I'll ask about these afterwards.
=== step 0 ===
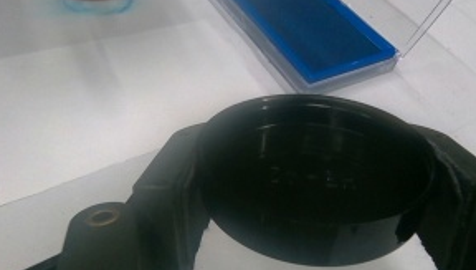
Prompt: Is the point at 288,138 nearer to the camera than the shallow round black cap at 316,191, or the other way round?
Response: shallow round black cap at 316,191

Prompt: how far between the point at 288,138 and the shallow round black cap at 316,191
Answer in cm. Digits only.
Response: 3.1

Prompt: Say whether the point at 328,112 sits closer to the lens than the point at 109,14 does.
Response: yes

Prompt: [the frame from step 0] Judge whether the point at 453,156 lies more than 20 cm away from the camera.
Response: no

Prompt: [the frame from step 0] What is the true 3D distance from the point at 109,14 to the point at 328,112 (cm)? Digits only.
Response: 20.6

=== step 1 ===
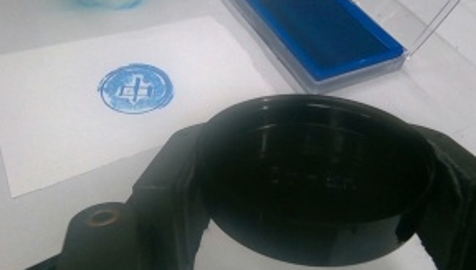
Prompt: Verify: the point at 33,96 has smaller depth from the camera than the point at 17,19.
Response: yes

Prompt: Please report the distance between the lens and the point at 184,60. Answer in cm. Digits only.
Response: 24.6

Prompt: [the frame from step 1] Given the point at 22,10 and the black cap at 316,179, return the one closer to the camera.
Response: black cap at 316,179

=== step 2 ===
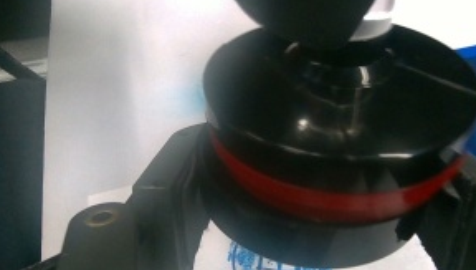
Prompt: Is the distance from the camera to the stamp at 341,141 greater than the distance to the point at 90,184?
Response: no

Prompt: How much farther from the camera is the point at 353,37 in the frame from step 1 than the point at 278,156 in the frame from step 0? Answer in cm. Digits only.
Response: 13.9

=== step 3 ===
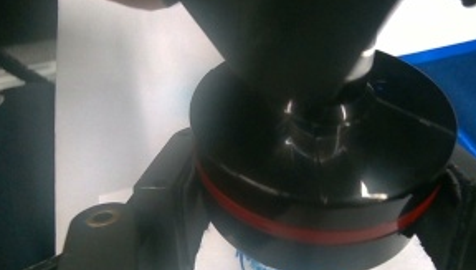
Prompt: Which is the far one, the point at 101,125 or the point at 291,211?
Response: point at 101,125

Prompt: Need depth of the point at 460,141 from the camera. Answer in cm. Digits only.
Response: 17.2

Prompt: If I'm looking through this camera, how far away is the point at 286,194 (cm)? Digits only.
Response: 6.7

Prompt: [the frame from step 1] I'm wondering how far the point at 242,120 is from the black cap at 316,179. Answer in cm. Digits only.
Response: 3.0

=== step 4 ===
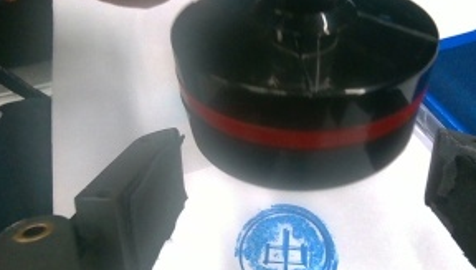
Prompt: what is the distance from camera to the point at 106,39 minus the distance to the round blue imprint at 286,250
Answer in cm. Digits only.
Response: 11.5

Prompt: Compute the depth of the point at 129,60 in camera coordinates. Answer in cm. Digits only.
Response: 25.1

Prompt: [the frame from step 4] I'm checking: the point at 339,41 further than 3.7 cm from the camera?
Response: yes

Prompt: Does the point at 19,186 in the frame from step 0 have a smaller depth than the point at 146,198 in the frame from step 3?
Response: no

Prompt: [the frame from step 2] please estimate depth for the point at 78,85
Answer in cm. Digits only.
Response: 22.2

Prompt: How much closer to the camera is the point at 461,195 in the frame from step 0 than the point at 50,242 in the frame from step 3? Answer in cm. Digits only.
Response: 13.0

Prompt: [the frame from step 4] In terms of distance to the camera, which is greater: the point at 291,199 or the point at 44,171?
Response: point at 44,171

